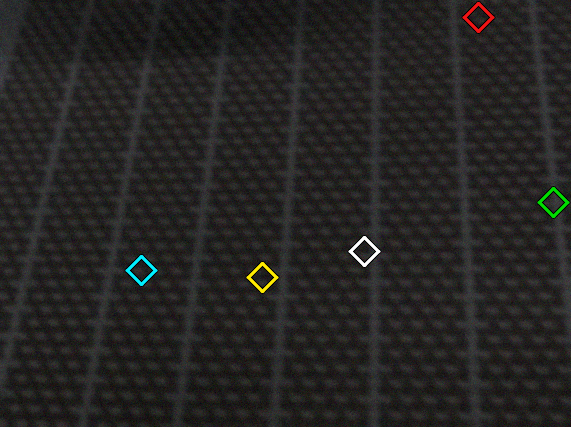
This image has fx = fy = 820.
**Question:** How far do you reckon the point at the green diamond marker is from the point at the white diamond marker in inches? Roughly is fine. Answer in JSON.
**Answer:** {"value_in": 1}

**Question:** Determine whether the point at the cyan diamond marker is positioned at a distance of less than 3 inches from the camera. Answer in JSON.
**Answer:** {"value": false}

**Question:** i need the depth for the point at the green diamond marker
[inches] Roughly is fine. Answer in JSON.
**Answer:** {"value_in": 5}

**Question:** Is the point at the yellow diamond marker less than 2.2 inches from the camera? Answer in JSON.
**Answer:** {"value": false}

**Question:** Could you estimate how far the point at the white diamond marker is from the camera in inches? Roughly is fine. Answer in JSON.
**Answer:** {"value_in": 5}

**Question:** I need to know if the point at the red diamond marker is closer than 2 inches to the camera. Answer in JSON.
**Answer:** {"value": false}

